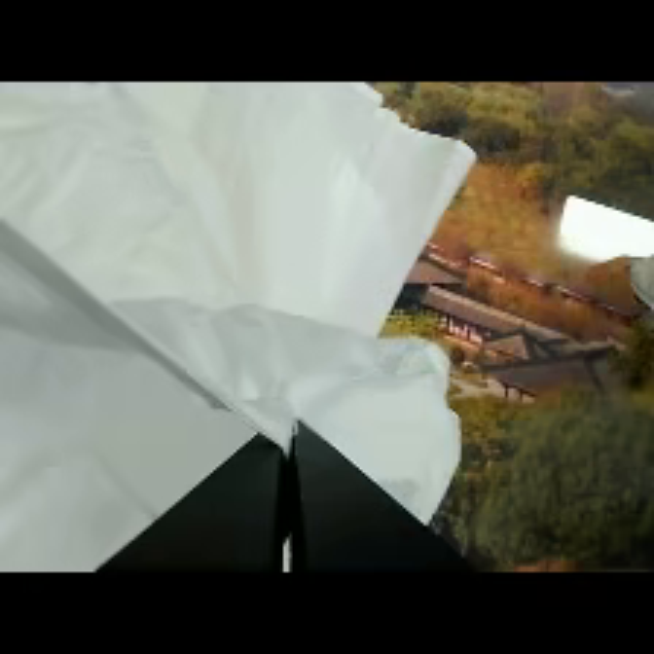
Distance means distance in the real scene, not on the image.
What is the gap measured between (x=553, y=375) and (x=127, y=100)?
1.208 feet

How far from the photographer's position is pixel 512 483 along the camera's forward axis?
515 millimetres

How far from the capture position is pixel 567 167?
521mm

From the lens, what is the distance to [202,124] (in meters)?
0.41

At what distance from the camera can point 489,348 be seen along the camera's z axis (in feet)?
1.65

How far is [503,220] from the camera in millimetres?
503

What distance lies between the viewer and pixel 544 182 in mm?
514

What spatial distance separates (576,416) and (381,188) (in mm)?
244

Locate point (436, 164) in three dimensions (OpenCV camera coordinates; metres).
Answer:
(0.108, -0.140, 0.472)

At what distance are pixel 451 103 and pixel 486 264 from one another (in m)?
0.12

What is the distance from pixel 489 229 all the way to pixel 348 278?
0.407ft

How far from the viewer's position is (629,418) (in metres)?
0.55

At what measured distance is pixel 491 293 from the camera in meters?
0.50

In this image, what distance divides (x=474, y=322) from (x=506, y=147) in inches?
5.26

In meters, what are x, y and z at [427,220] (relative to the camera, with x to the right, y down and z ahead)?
(0.102, -0.101, 0.473)

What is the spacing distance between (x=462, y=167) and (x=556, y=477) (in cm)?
25.1

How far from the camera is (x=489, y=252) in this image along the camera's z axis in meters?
0.50

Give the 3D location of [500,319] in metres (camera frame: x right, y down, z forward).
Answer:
(0.164, -0.033, 0.506)
